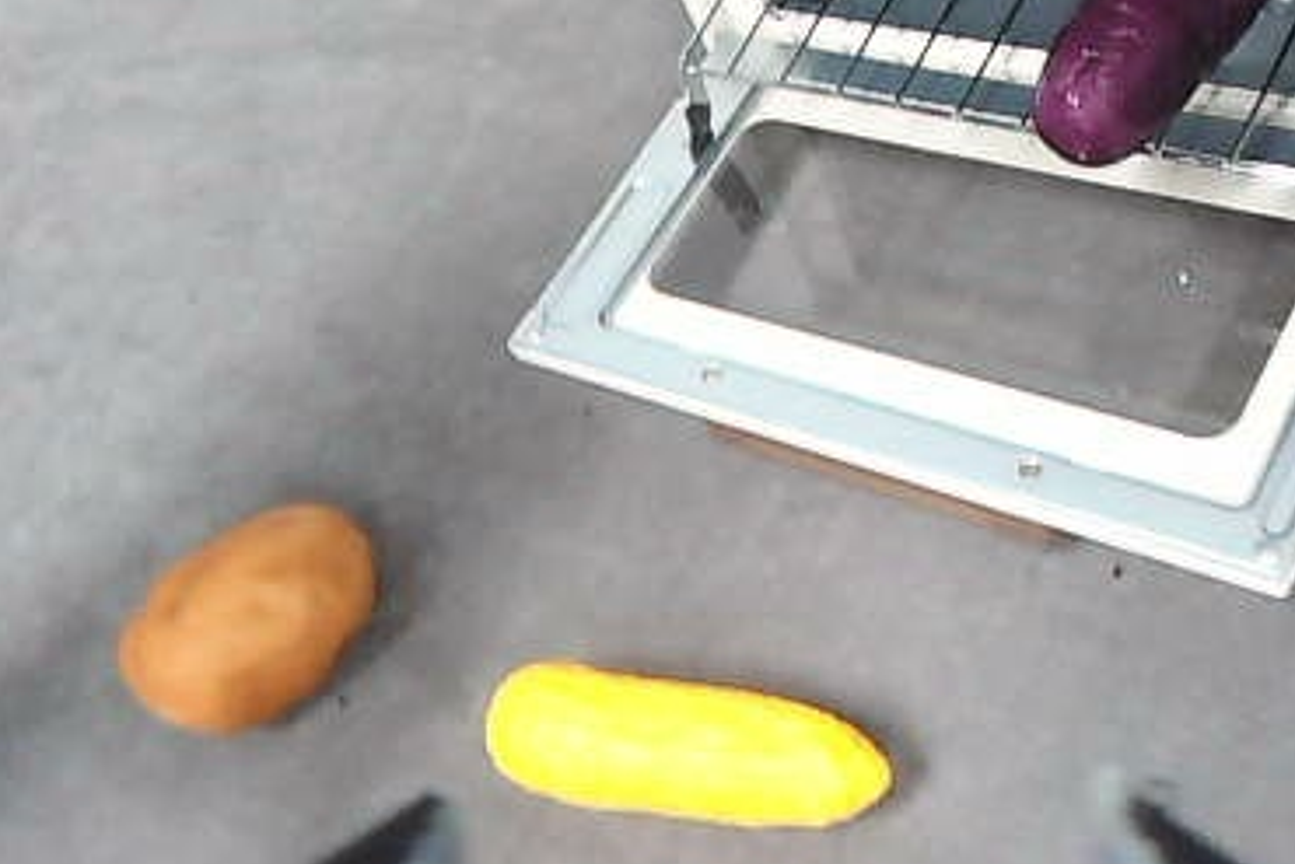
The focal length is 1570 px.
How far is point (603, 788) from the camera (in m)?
0.49
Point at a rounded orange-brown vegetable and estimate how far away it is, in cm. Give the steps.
Position in the image: (246, 624)
Opposite edges: (134, 694), (368, 554)
Span in the image = √((368 − 134)² + (694 − 554)²) = 273 px
Real span ≈ 9.1 cm
Depth = focal length × real span / span in the image = 1570 × 9.1 / 273 = 52.3 cm
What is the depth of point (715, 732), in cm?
48.1
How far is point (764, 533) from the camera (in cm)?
55.7
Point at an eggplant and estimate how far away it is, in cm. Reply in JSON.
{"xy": [1163, 19], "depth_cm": 45.3}
